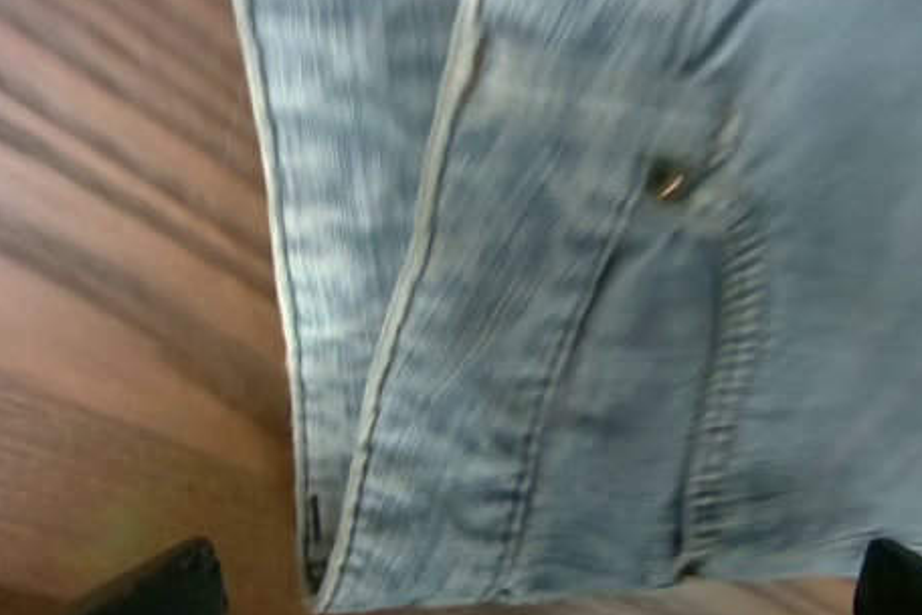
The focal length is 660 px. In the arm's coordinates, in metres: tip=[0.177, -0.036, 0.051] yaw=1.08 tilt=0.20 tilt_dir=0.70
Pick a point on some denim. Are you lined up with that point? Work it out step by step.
Denim: at (639, 391)
Spot straight below the gripper: (487, 344)
Gap right in the picture ≈ 0.038 m
Gap up in the picture ≈ -0.017 m
Picture right, in the arm's axes = (cos(yaw), sin(yaw)) = (cos(1.08), sin(1.08)) = (0.471, 0.882)
Picture up, in the arm's axes = (-sin(yaw), cos(yaw)) = (-0.882, 0.471)
Move = gap right × picture right + gap up × picture up = 0.038 × (0.471, 0.882) + (-0.017) × (-0.882, 0.471) = (0.033, 0.026) m
Target = tip + move = (0.177, -0.036) + (0.033, 0.026) = (0.210, -0.010) m
Distance to move = √(0.033² + 0.026²) = 0.042 m
Lined up (within 0.02 m)? 0.042 ≥ 0.02, so no
